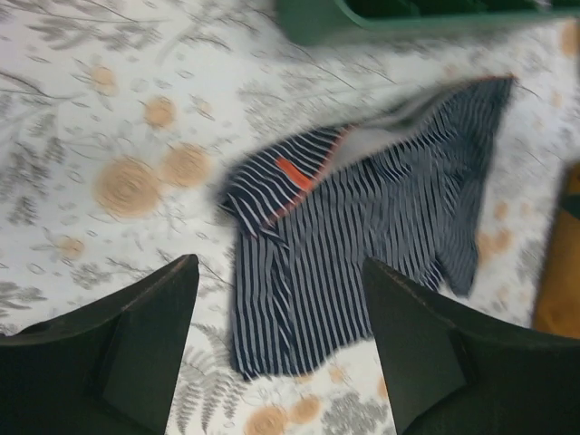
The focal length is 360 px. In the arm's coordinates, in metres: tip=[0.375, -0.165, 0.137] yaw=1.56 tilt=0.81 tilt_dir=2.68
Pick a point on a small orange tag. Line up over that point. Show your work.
Small orange tag: at (285, 165)
Where the gripper would land: (210, 219)
Offset right in the picture ≈ 0.053 m
Offset up in the picture ≈ 0.040 m
Picture right, in the arm's axes = (cos(yaw), sin(yaw)) = (cos(1.56), sin(1.56)) = (0.011, 1.000)
Picture up, in the arm's axes = (-sin(yaw), cos(yaw)) = (-1.000, 0.011)
Move = offset right · picture right + offset up · picture up = 0.053 · (0.011, 1.000) + 0.040 · (-1.000, 0.011) = (-0.039, 0.053) m
Goal = tip + move = (0.375, -0.165) + (-0.039, 0.053) = (0.336, -0.112) m
Distance to move = √((-0.039)² + 0.053²) = 0.066 m
Lined up already (within 0.02 m)? 0.066 ≥ 0.02, so no
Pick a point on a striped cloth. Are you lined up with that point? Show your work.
Striped cloth: at (395, 199)
Where the gripper would land: (210, 219)
Offset right in the picture ≈ 0.172 m
Offset up in the picture ≈ 0.008 m
Picture right, in the arm's axes = (cos(yaw), sin(yaw)) = (cos(1.56), sin(1.56)) = (0.011, 1.000)
Picture up, in the arm's axes = (-sin(yaw), cos(yaw)) = (-1.000, 0.011)
Move = offset right · picture right + offset up · picture up = 0.172 · (0.011, 1.000) + 0.008 · (-1.000, 0.011) = (-0.006, 0.172) m
Goal = tip + move = (0.375, -0.165) + (-0.006, 0.172) = (0.369, 0.007) m
Distance to move = √((-0.006)² + 0.172²) = 0.172 m
Lined up (within 0.02 m)? 0.172 ≥ 0.02, so no
